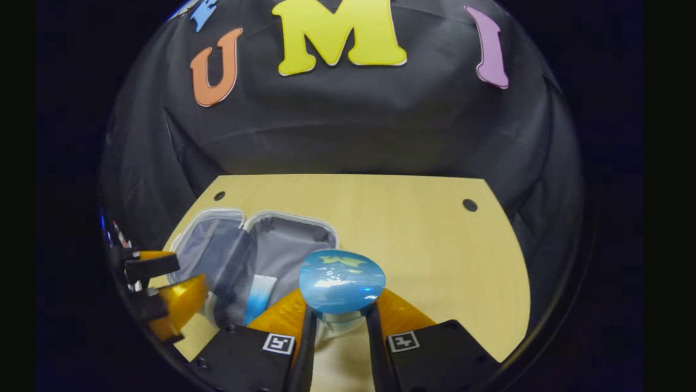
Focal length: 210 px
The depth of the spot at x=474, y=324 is 10in.
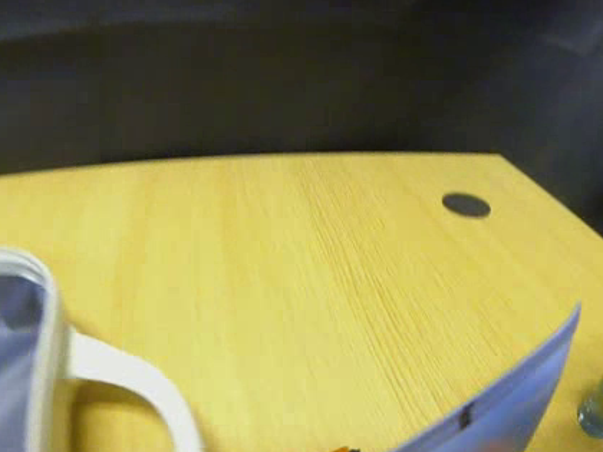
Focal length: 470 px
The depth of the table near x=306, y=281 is 15in.
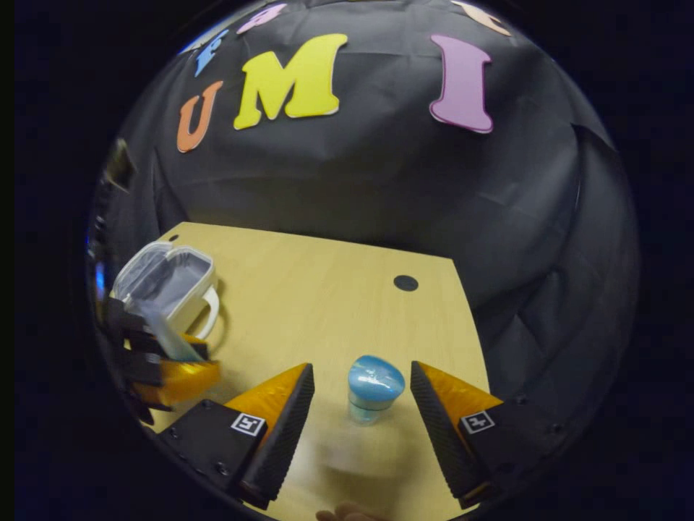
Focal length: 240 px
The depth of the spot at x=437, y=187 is 22in.
